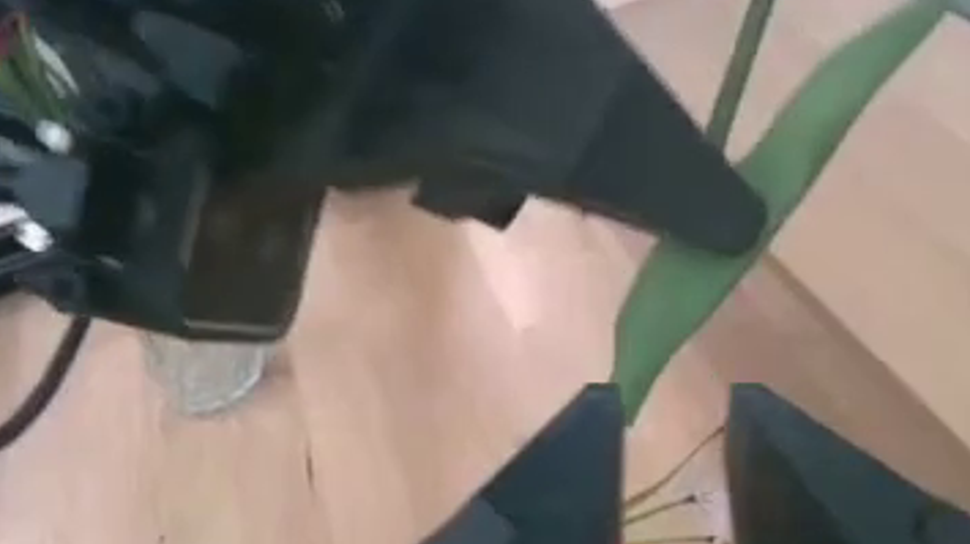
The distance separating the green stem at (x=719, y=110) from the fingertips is 0.095 metres.
